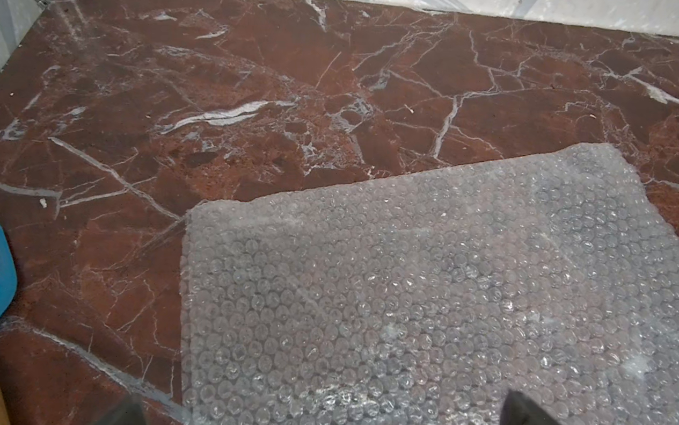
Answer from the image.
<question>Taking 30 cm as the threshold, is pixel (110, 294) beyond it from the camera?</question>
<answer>no</answer>
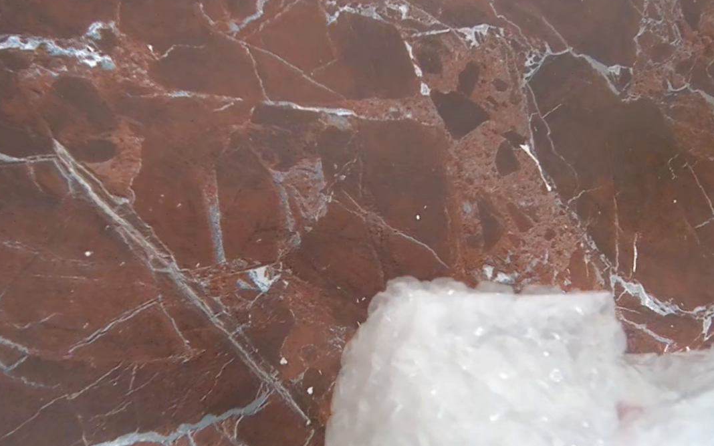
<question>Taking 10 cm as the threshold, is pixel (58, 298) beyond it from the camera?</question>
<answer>yes</answer>
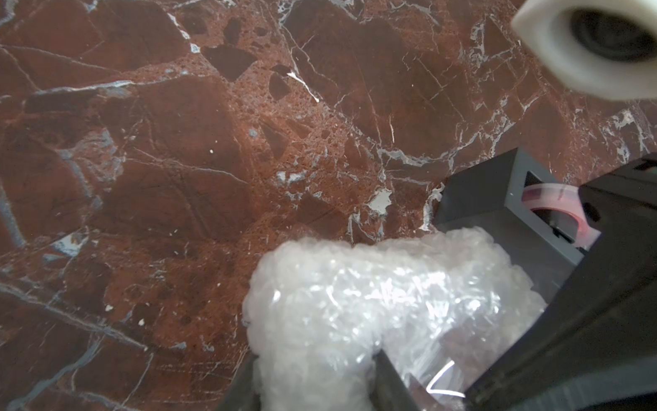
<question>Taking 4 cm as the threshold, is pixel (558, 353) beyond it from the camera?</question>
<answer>yes</answer>
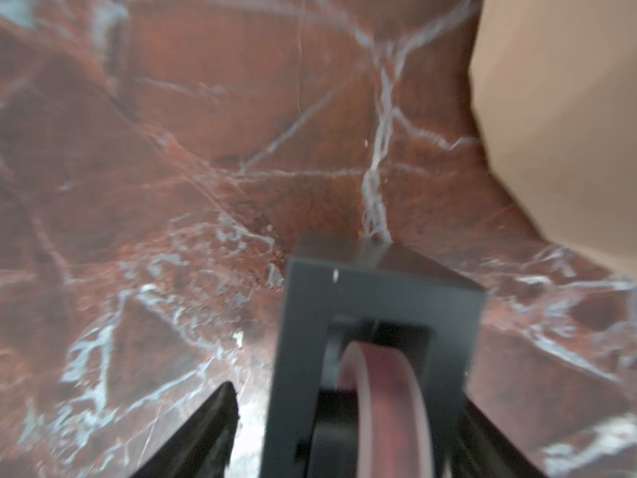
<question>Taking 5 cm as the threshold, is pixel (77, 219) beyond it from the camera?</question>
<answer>yes</answer>
